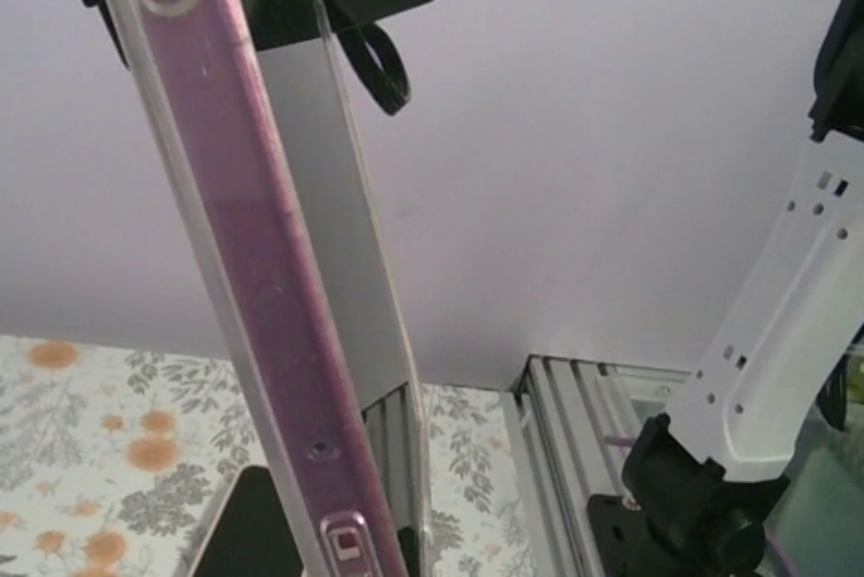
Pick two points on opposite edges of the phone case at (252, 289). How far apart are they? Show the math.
Real span ≈ 1.1 cm
Edges: (215, 302), (318, 267)
Span in the image = √((318 - 215)² + (302 - 267)²) = 109 px
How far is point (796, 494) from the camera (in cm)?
69.2
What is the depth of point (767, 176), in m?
0.724
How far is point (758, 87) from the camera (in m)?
0.680
